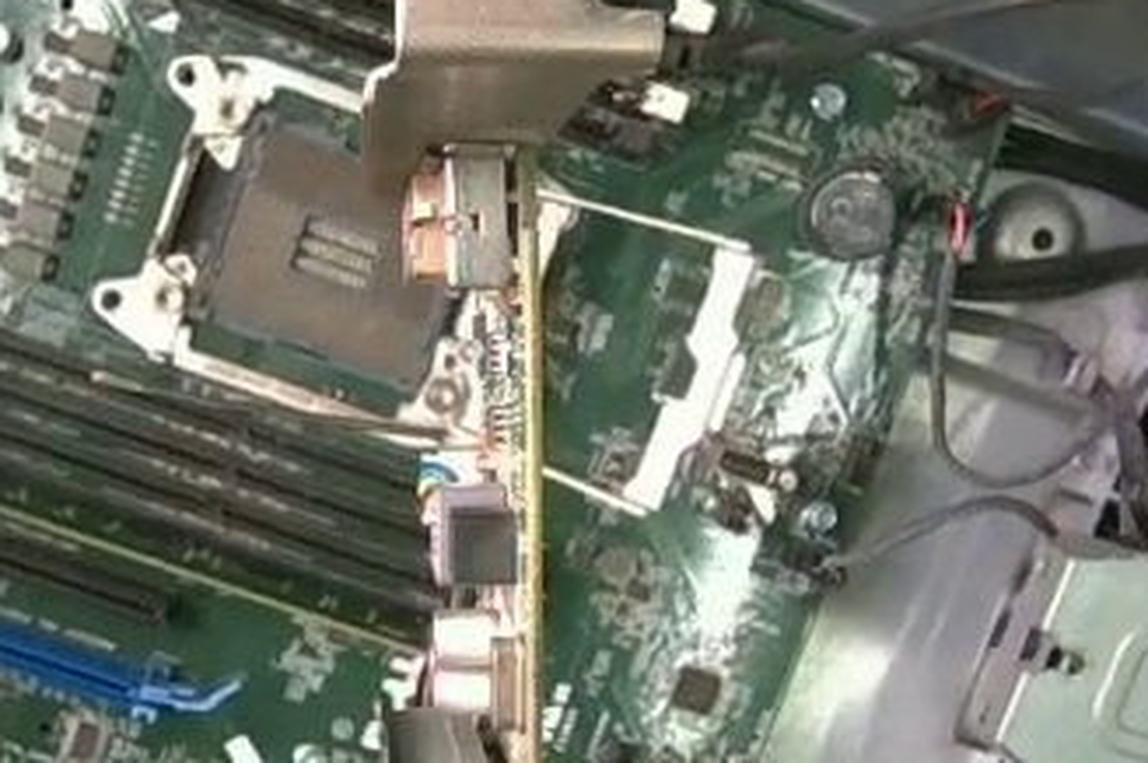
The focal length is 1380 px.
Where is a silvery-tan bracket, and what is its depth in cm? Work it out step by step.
Pixel: (509, 40)
Edges: (397, 36), (663, 36)
Size in the image = 663 - 397 = 266 px
Real size ~ 2.4 cm
Depth = focal length * real size / size in the image = 1380 * 2.4 / 266 = 12.5 cm
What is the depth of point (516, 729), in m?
0.151
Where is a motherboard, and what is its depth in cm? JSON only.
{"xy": [57, 540], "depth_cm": 33.6}
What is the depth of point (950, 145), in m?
0.334
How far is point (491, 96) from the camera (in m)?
0.132
